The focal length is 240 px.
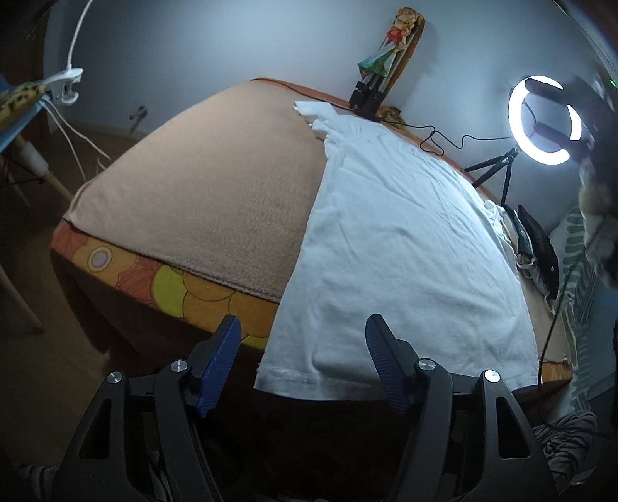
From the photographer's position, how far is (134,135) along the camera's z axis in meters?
0.678

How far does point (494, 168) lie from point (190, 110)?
69.8 cm

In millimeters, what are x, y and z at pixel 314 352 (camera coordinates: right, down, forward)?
(7, 64, 145)

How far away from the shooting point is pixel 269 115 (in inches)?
13.05

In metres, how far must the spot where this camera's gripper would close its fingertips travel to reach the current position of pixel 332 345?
0.038

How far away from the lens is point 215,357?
7.9 centimetres

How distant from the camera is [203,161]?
222mm

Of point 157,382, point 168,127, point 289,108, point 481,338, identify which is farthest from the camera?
point 289,108

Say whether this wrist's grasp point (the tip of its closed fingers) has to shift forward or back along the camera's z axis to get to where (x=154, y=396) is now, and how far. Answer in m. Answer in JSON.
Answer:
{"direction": "back", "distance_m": 0.077}

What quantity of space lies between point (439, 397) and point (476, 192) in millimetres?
584

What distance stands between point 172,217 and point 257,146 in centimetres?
14.3

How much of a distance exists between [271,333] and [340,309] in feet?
0.171

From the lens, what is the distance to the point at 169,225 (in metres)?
0.168

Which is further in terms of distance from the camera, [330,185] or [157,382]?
[330,185]

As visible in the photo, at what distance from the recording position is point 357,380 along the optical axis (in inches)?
5.64

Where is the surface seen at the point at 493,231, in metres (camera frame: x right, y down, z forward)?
(0.366, -0.041, 0.351)

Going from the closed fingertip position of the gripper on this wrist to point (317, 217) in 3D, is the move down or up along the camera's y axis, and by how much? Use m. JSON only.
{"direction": "up", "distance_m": 0.066}

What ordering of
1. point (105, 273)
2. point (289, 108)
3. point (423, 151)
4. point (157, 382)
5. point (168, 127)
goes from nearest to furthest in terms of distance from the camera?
point (157, 382) < point (105, 273) < point (168, 127) < point (289, 108) < point (423, 151)

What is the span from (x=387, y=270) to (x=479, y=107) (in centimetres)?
63.1

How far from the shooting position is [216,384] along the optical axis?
75 mm

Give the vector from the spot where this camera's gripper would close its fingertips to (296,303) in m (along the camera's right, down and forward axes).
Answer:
(-0.005, -0.001, 0.026)

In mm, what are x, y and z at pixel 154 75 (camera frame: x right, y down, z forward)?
(-485, -575, 499)

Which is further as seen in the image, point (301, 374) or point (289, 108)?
point (289, 108)

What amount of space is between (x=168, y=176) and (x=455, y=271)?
0.326 metres

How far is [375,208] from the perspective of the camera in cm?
25.2

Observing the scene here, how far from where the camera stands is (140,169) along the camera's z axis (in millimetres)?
194
